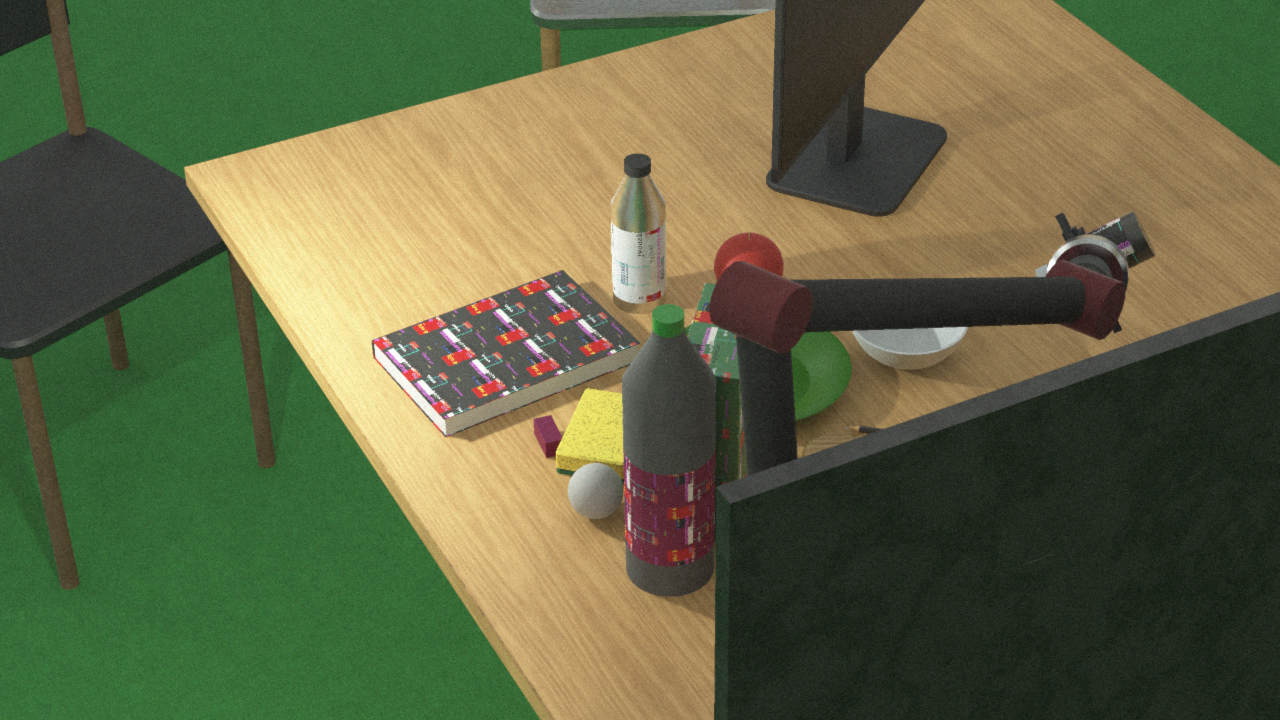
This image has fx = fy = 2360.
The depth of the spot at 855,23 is 277 cm.
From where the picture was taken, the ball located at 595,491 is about 236 cm away.
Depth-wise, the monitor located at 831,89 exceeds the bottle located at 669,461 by 55 cm.
